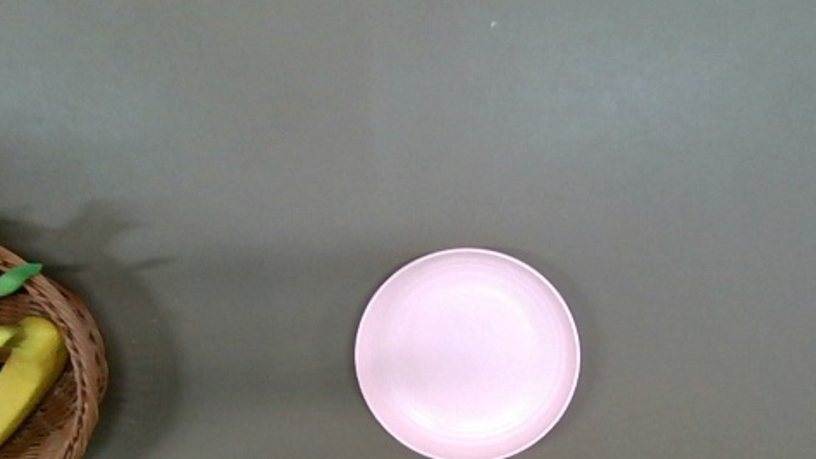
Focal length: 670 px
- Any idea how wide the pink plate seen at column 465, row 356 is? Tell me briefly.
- Looks like 197 millimeters.
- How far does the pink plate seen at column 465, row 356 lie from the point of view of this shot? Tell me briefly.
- Around 601 millimeters.
